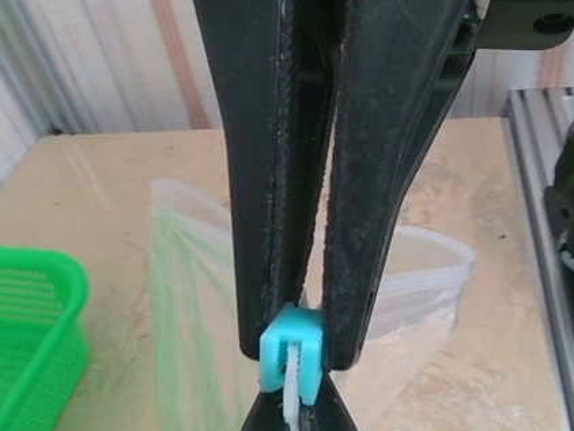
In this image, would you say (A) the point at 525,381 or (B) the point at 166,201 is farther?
(B) the point at 166,201

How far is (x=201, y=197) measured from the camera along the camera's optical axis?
66.9cm

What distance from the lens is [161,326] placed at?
20.94 inches

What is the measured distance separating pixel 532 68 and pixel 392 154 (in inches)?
28.96

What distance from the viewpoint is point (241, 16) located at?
7.2cm

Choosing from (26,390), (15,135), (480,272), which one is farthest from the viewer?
(15,135)

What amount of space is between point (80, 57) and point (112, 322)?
1.556ft

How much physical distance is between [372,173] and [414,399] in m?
0.407

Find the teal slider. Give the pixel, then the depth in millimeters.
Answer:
(291, 348), 81 millimeters

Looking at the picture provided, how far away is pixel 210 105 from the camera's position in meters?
0.842

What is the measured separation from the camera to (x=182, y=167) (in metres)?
0.729

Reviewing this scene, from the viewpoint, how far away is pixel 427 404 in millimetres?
430

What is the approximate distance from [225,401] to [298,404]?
0.405m

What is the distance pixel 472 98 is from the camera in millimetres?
751

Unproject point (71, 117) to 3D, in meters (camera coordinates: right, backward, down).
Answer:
(-0.367, -0.898, -0.167)

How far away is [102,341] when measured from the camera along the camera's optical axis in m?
0.533

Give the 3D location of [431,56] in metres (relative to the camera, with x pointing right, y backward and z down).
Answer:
(0.019, -0.067, -0.020)

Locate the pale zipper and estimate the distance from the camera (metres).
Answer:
(293, 405), 0.076 metres

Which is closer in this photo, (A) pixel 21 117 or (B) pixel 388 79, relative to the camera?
(B) pixel 388 79
